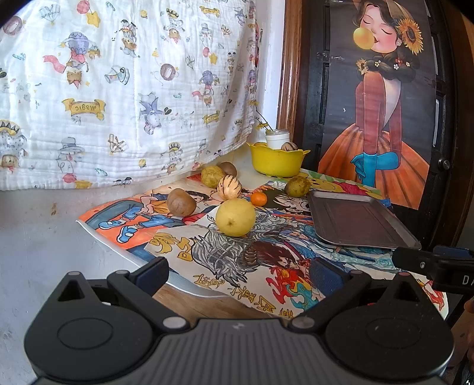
Is it accurate to tell a viewer of this photo that the white jar at (x=275, y=138) sits on the right side of the girl at (x=374, y=157)?
no

If you stood facing the lens, would the white jar at (x=275, y=138) be on your right compared to the brown kiwi at (x=181, y=205)?
no

Suppose the girl at (x=374, y=157) and the brown kiwi at (x=181, y=205) traded spots. Would the girl at (x=374, y=157) then be farther from the camera than the brown kiwi at (x=181, y=205)?
no

Sweeping a ruler's edge bottom-to-top across the picture, which object does it meet first, the brown kiwi at (x=181, y=205) or the white jar at (x=275, y=138)?
the brown kiwi

Suppose the white jar at (x=275, y=138) and the brown kiwi at (x=181, y=205) traded spots. Would the white jar at (x=275, y=138) then be nearer the camera than the brown kiwi at (x=181, y=205)?
yes

If the brown kiwi at (x=181, y=205) rolls and bumps the girl at (x=374, y=157), does the girl at (x=374, y=157) get pushed left or right as the camera sees it?
right

